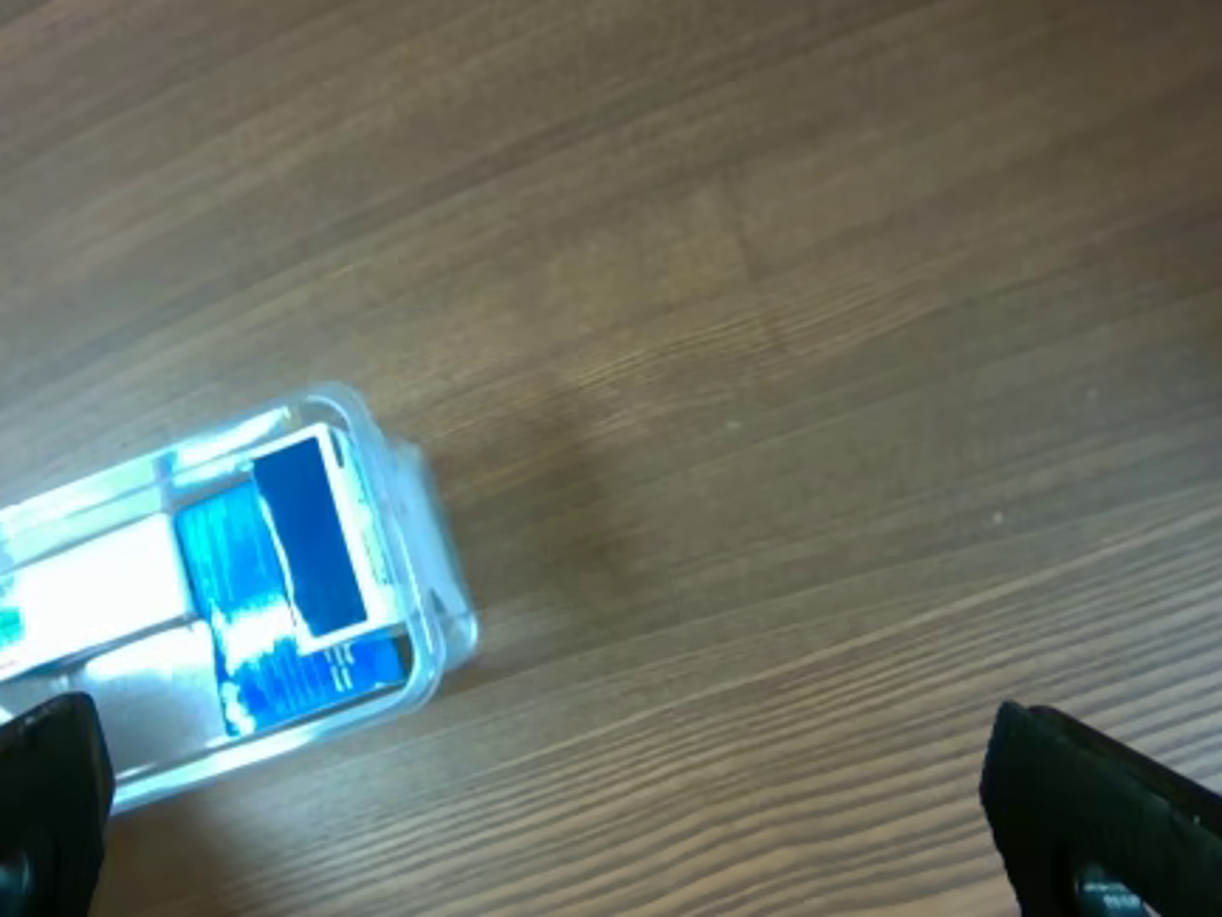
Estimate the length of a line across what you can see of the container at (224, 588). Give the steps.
Physical span: about 17.2 cm
Opposite edges: (34, 497), (142, 803)
Span in the image = sqrt((142 - 34)^2 + (803 - 497)^2) = 324 px
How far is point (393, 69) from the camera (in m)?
0.492
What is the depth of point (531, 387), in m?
0.447
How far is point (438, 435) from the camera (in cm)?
45.3
